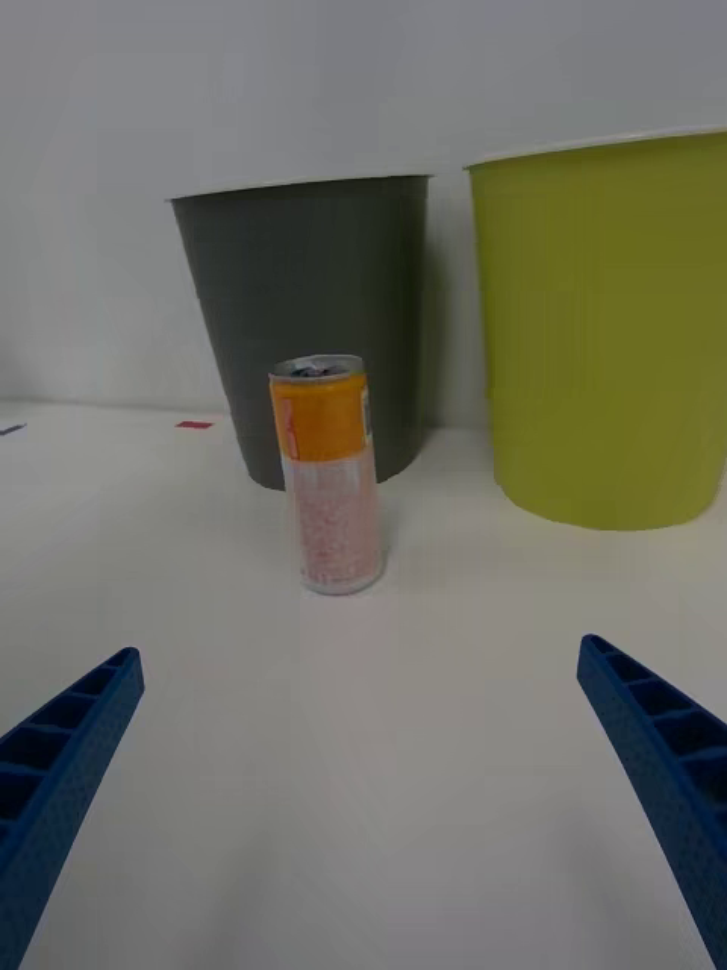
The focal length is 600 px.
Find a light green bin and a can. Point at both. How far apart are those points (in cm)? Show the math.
Light green bin: pixel (605, 308), depth: about 32.4 cm
Can: pixel (321, 419), depth: about 30.5 cm
Difference across the image: about 16.6 cm
Depth difference = 32.4 - 30.5 = 1.9 cm
Straight-line distance = sqrt(difference across the image^2 + depth difference^2) = sqrt(16.6^2 + 1.9^2) = 16.7 cm
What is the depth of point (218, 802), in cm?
23.5
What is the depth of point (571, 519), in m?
0.401
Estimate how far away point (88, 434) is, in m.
0.676
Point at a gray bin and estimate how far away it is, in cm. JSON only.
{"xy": [261, 278], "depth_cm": 39.6}
